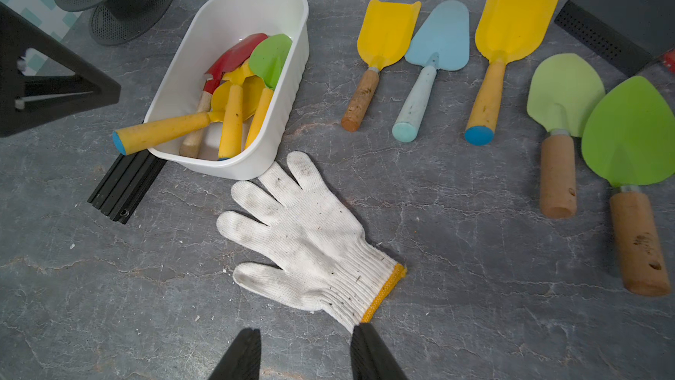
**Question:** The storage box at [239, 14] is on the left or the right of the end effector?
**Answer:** Left.

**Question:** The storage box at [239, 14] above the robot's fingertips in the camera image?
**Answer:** Yes.

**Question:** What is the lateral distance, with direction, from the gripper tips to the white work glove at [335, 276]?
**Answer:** 2.9 centimeters right.

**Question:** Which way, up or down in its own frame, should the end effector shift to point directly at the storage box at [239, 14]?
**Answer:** Up.

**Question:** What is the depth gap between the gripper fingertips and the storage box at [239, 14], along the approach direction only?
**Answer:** 38.1 centimeters.

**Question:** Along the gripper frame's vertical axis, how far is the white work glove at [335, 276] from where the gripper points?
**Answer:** 9.1 centimeters down.

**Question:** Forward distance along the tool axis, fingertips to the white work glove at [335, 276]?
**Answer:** 13.8 centimeters.

